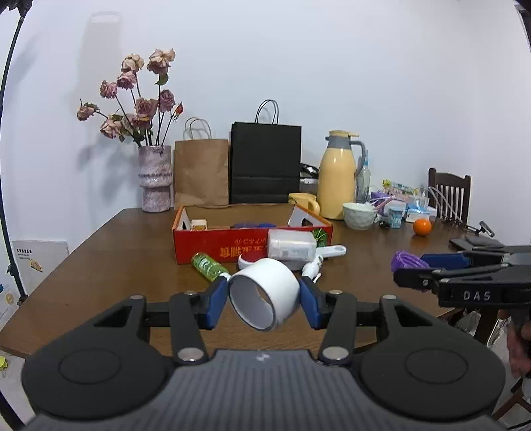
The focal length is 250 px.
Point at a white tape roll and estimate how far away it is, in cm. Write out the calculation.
Position in the image: (269, 276)
Endpoints: (249, 265), (282, 323)
Size in the image = sqrt((282 - 249)^2 + (323 - 265)^2) = 67 px
Physical size: about 3.9 cm
Depth = focal length * physical size / size in the image = 250 * 3.9 / 67 = 14.6 cm
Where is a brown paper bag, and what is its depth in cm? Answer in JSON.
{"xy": [201, 160], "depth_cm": 87.6}
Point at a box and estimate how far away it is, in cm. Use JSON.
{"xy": [224, 243], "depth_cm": 46.8}
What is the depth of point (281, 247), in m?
0.422
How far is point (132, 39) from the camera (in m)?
0.715
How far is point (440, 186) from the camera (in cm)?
109.4
